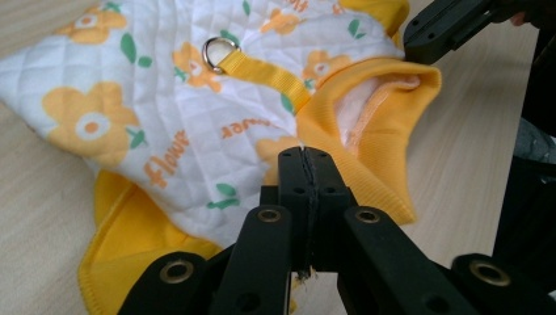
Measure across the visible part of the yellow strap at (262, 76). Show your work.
Real size ~ 5.0 cm
Edge pixels: (226, 55), (307, 101)
Size in the image = sqrt((307 - 226)**2 + (101 - 55)**2) = 93 px
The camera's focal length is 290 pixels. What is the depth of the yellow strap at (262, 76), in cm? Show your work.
Depth = focal length * real size / size in the image = 290 * 5.0 / 93 = 15.6 cm
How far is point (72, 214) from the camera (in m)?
0.119
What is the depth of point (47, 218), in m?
0.116
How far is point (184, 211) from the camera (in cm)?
9.5
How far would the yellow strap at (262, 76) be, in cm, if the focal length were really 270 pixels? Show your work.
Depth = focal length * real size / size in the image = 270 * 5.0 / 93 = 14.5 cm
